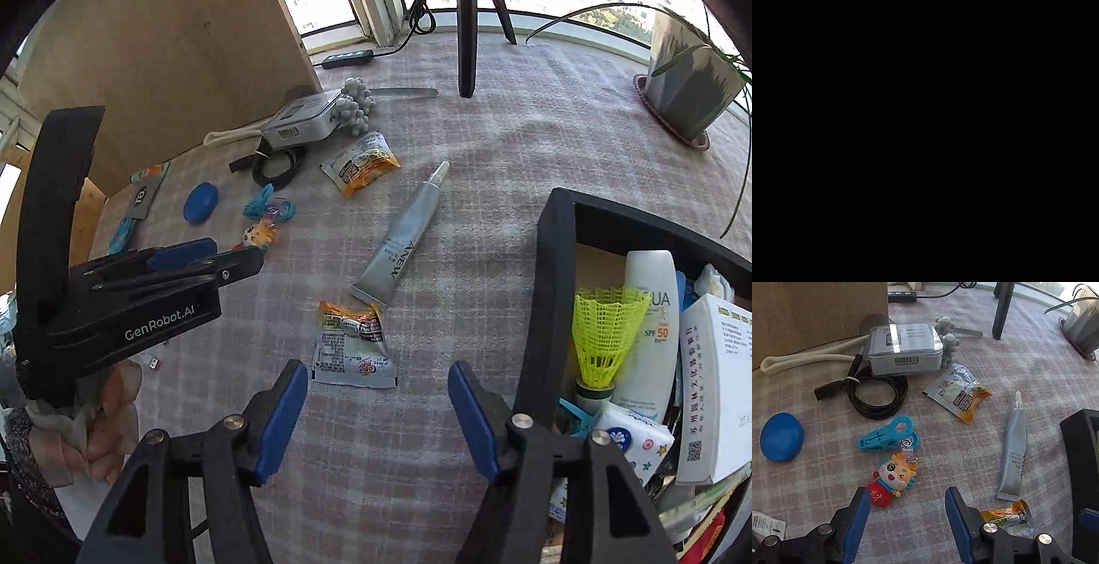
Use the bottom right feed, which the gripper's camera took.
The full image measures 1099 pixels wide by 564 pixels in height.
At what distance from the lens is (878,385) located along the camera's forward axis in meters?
0.193

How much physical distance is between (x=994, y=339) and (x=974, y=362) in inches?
2.75

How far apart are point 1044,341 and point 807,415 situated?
1.310 ft

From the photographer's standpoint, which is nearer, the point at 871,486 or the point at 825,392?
the point at 871,486

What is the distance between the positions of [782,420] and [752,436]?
54 millimetres

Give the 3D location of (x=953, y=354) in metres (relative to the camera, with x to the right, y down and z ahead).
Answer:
(0.036, -0.085, 0.227)

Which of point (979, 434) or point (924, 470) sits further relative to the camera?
point (979, 434)

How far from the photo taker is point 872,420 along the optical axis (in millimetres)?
178

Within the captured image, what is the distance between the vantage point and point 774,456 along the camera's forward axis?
0.445ft

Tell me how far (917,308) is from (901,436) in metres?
0.215

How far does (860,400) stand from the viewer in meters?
0.184

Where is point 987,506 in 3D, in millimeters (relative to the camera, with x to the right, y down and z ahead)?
(60, 77, 165)

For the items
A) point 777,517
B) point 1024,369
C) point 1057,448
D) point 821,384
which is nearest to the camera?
point 777,517

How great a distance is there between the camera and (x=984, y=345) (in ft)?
0.804

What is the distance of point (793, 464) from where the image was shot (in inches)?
5.83

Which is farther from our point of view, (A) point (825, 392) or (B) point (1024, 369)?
(B) point (1024, 369)

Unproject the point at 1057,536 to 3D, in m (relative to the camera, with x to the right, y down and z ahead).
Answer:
(0.165, 0.130, 0.161)

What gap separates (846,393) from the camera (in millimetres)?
184

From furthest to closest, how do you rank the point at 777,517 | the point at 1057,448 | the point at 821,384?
the point at 1057,448 > the point at 821,384 > the point at 777,517

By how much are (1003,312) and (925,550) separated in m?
0.307

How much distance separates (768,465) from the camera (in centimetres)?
14.1

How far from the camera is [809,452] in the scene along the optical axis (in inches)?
6.13

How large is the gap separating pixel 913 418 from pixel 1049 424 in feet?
0.583
